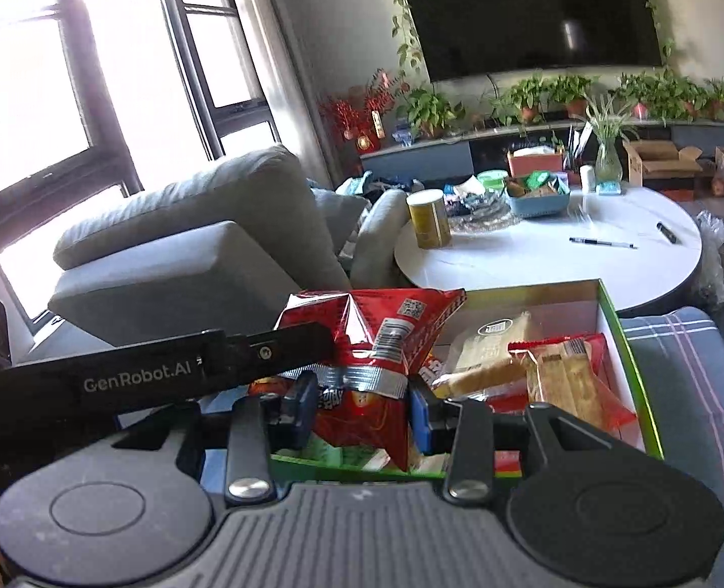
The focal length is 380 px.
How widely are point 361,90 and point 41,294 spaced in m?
2.010

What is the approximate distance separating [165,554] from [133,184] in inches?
56.05

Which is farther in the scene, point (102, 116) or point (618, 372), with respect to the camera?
point (102, 116)

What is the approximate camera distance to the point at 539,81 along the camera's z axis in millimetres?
1738

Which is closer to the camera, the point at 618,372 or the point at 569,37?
the point at 618,372

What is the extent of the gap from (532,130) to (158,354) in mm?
2127

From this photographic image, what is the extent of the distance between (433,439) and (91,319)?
715mm

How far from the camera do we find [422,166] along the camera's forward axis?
6.768 ft

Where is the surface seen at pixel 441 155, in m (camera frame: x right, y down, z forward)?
(0.451, -0.783, 2.005)

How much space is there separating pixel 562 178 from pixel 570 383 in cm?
88.5

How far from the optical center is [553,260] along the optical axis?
0.627 metres

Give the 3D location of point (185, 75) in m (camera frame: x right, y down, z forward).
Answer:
(-0.829, -1.028, 1.411)

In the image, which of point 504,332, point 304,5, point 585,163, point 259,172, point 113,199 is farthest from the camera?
point 304,5

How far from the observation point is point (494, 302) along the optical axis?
33.5cm

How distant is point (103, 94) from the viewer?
3.161ft

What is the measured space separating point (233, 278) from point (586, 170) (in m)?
0.915

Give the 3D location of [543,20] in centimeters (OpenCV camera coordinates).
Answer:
(103.7, -155.3, 152.9)

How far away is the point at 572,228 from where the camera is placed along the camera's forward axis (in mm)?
711

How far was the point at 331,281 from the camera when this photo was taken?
0.590 metres

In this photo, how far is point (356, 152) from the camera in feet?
7.126

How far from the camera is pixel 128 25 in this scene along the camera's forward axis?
41.98 inches

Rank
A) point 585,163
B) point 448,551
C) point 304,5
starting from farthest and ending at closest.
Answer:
point 304,5, point 585,163, point 448,551

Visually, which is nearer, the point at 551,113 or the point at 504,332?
the point at 504,332
